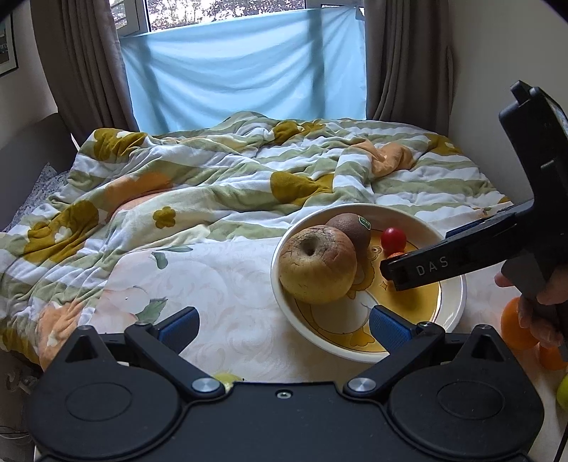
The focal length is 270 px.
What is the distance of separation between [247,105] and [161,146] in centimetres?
70.3

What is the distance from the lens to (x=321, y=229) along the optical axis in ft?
0.766

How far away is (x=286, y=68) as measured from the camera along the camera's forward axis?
1.138 meters

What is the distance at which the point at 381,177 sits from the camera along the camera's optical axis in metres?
0.755

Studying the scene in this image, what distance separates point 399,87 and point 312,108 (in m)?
0.490

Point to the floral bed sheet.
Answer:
(226, 302)

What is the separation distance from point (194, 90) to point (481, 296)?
1488mm

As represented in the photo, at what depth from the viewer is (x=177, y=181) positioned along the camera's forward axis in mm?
776

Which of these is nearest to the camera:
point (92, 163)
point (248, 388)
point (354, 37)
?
point (248, 388)

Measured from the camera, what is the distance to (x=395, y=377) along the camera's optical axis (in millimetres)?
64

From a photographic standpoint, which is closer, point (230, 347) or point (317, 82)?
point (230, 347)

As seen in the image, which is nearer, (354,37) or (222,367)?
(222,367)

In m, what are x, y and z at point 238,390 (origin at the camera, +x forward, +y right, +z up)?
(0.060, -0.012, -0.036)

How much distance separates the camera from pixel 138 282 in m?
0.294

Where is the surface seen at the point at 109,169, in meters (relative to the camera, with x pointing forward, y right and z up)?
(0.800, -0.650, 0.294)

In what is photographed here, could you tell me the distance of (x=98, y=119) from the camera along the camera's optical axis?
1.015 meters

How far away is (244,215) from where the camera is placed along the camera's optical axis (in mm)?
664

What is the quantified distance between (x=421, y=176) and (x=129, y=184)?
3.041 ft
